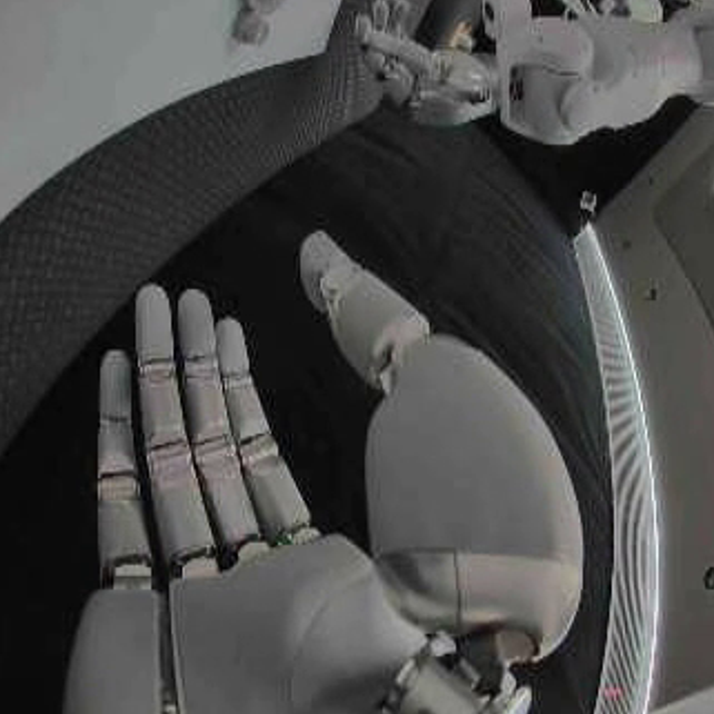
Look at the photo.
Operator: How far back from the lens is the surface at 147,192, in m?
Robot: 0.176 m
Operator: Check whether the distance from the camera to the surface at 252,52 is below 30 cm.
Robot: yes
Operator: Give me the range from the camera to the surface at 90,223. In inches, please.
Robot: 5.4 in
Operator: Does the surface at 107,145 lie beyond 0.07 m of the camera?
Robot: yes
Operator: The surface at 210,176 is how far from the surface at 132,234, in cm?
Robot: 9.1 cm
